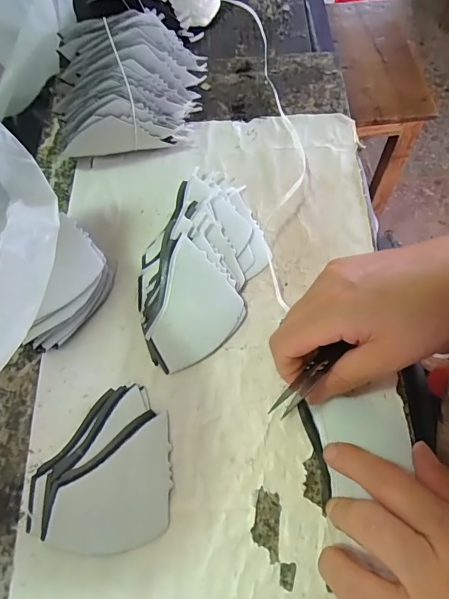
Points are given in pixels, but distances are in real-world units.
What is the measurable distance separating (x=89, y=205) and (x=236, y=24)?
286 millimetres

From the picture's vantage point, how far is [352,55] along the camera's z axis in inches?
30.19

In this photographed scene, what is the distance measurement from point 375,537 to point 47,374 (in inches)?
9.06

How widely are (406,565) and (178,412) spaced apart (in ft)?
0.502

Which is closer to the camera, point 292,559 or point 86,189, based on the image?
point 292,559

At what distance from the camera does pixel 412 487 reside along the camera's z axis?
208mm

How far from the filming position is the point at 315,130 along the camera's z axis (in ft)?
1.229

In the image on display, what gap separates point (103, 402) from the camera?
28.0 cm

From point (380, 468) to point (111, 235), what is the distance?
0.259m

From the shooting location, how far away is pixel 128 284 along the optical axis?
1.040 ft

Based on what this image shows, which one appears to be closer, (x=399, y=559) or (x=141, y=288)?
(x=399, y=559)

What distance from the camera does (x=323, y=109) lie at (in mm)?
386

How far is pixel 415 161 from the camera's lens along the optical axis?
1.302 m

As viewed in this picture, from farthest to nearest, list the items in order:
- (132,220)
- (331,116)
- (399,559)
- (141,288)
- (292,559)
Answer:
(331,116) > (132,220) > (141,288) > (292,559) > (399,559)

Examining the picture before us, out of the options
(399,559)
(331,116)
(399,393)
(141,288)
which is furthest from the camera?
(331,116)

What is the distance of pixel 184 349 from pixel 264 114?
0.244 m

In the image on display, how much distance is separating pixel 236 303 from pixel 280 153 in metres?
0.157

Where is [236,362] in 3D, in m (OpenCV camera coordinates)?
(0.009, 0.045, 0.288)

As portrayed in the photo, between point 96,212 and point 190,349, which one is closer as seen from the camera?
point 190,349

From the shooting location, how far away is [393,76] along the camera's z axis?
29.44 inches

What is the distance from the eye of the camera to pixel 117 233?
1.110 ft

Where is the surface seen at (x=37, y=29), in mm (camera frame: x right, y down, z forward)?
(-163, -235, 352)

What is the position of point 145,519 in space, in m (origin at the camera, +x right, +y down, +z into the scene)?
(-0.048, 0.134, 0.246)
